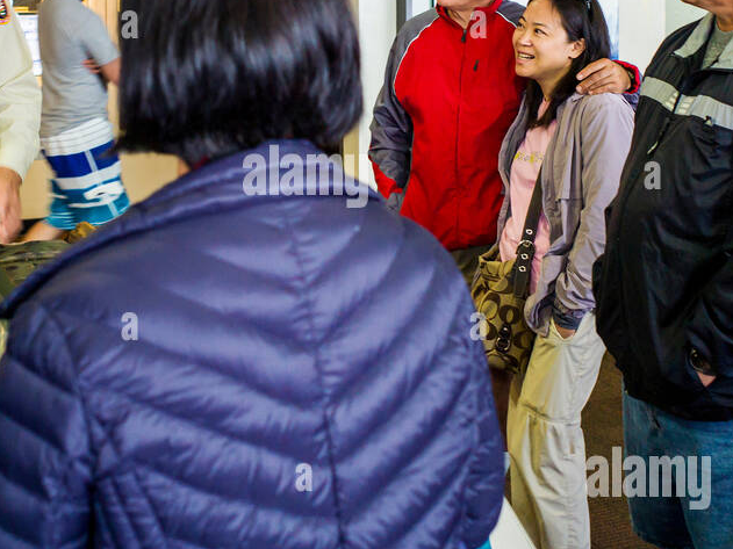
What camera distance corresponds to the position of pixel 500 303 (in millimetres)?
3254

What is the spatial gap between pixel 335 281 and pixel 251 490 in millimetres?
195

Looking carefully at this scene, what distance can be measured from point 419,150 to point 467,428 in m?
2.57

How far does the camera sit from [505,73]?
139 inches

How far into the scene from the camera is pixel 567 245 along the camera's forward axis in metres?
3.08

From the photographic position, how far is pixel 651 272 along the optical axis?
2.26 m

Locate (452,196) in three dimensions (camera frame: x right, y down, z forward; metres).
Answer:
(0.26, -0.24, 3.63)

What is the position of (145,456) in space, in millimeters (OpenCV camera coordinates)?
(-180, 149, 972)

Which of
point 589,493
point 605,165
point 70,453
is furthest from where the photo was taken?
point 589,493

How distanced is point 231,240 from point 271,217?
0.04m

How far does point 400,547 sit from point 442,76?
2.66 metres

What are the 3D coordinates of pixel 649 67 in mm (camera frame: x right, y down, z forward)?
(568, -416, 2413)

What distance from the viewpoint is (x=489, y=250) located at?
11.6ft

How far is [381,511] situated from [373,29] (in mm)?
4420

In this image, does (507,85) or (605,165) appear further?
(507,85)

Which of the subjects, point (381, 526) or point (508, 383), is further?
point (508, 383)

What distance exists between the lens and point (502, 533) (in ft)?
6.32

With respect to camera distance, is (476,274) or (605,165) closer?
(605,165)

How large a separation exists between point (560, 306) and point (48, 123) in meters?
2.75

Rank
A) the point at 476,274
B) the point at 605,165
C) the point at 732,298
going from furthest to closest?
the point at 476,274 → the point at 605,165 → the point at 732,298

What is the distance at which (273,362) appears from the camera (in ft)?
3.34

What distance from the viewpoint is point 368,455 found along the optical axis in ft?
3.52

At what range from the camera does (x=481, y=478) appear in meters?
1.27
